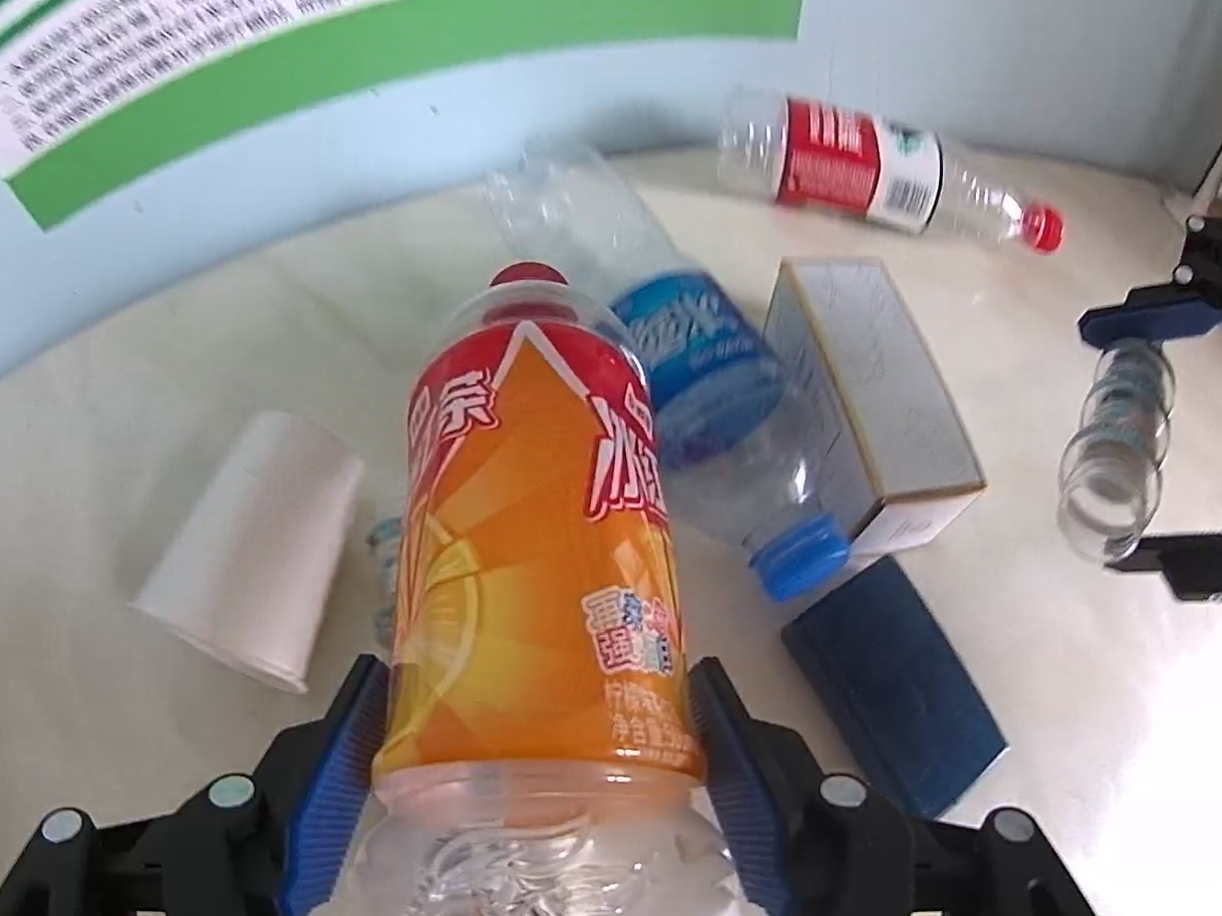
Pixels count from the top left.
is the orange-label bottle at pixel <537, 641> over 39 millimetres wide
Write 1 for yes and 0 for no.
1

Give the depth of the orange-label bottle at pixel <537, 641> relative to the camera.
98 millimetres

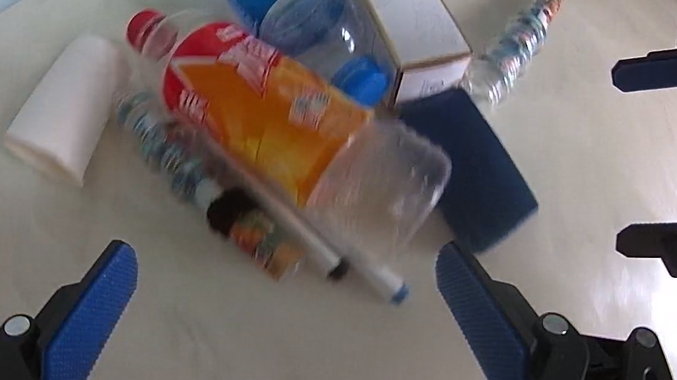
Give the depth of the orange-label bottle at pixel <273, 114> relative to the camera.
166 millimetres

